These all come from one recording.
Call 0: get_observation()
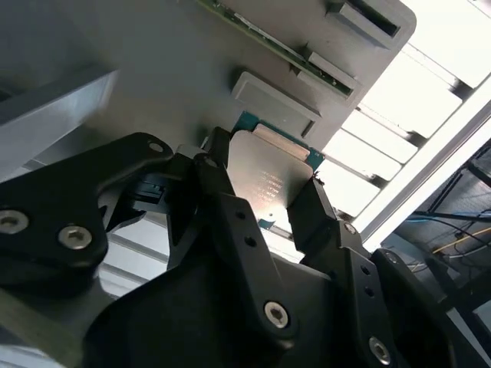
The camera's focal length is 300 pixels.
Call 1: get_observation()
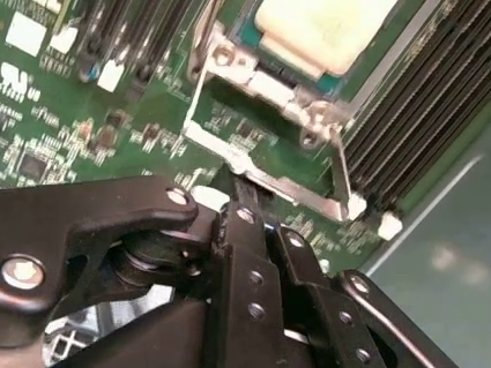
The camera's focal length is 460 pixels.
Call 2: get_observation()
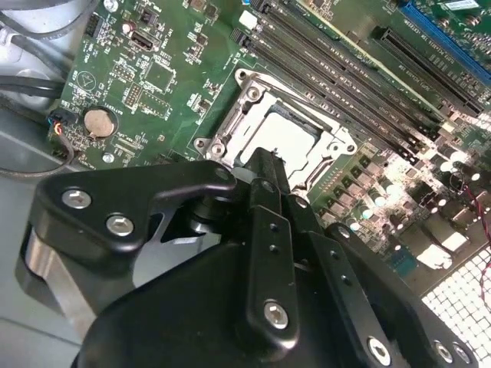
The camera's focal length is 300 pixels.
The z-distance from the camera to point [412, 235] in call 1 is 222 millimetres.
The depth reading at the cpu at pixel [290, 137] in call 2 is 214 millimetres.
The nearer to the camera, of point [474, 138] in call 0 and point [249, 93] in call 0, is point [249, 93] in call 0.
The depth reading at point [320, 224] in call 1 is 228 millimetres.
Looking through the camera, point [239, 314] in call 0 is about 63 millimetres away.
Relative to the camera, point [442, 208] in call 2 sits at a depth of 249 millimetres.
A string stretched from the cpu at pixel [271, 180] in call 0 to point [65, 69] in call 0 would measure 149 millimetres.
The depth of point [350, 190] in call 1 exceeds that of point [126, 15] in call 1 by 31 millimetres.
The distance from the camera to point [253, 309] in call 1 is 83 millimetres.
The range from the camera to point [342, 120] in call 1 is 204 millimetres.
